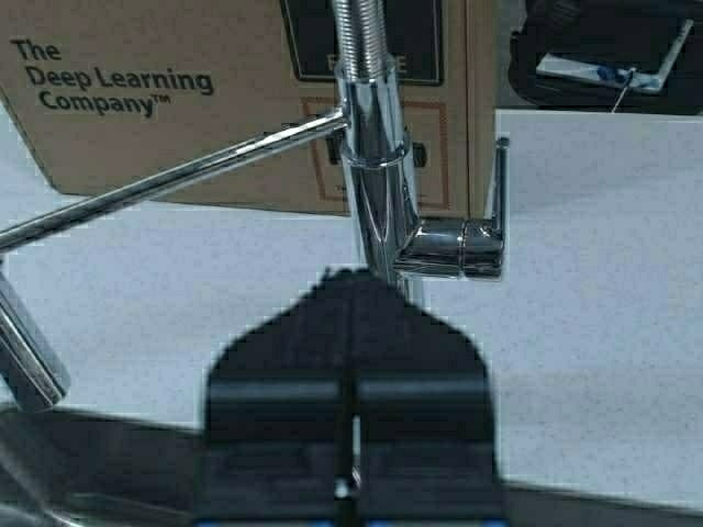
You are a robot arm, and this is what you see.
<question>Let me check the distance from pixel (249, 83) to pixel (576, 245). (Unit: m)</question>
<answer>0.372</answer>
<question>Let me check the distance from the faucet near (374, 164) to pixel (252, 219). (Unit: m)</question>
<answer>0.397</answer>
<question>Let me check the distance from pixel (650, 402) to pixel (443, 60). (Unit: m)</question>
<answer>0.346</answer>
